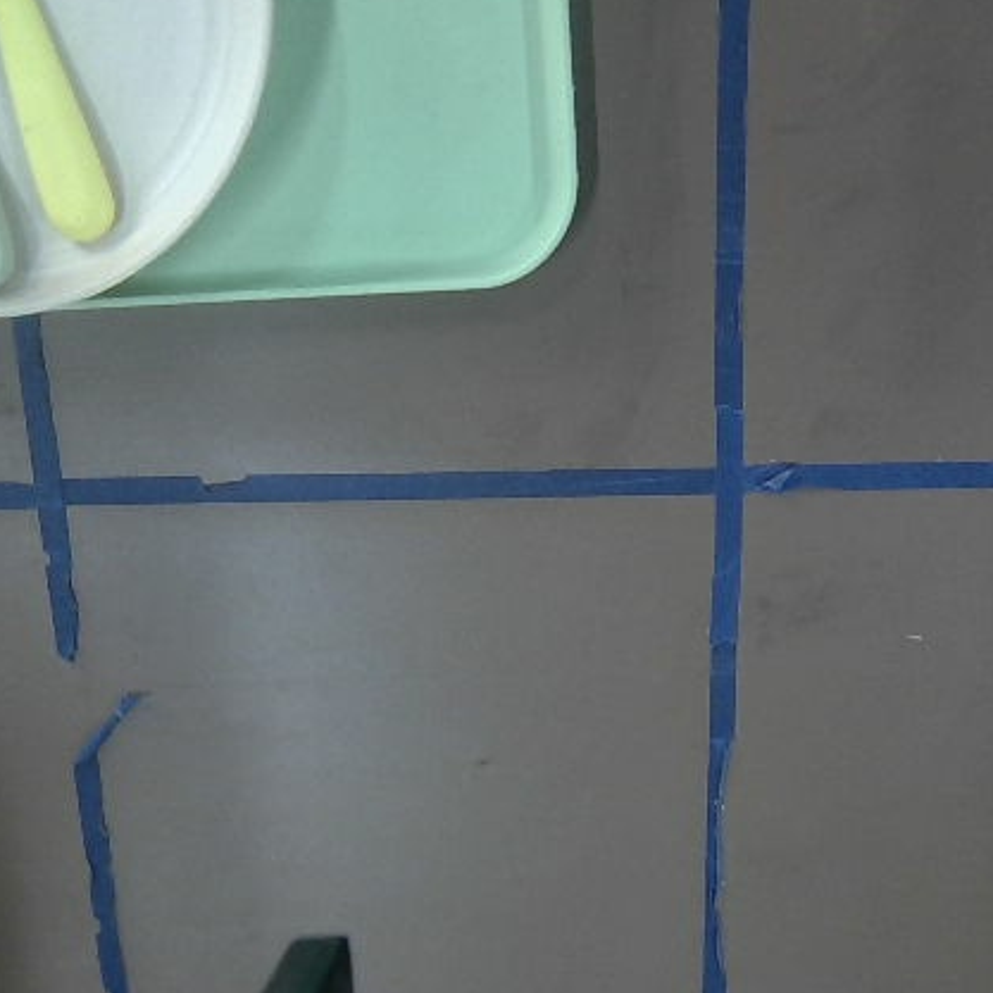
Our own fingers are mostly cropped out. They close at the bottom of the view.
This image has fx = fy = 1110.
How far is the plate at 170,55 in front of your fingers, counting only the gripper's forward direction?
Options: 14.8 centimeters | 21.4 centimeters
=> 21.4 centimeters
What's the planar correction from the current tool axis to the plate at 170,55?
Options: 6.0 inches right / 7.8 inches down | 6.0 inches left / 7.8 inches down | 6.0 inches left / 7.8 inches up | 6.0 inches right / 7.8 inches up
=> 6.0 inches left / 7.8 inches up
